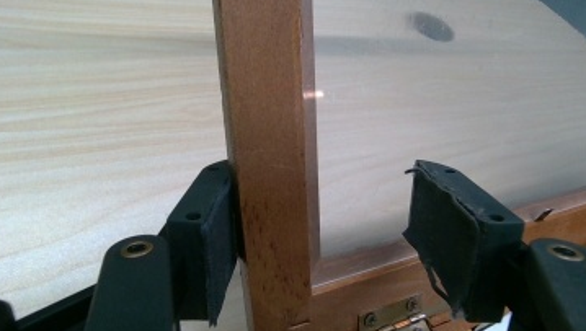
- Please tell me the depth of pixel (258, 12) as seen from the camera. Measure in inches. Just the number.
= 2.9
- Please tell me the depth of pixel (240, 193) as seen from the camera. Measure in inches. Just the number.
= 3.1
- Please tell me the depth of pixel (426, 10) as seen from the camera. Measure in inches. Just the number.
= 14.5
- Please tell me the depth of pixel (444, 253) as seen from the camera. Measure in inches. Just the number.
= 3.3
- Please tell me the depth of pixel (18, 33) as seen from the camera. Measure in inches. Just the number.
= 8.1
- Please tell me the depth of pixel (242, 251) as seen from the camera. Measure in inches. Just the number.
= 3.3
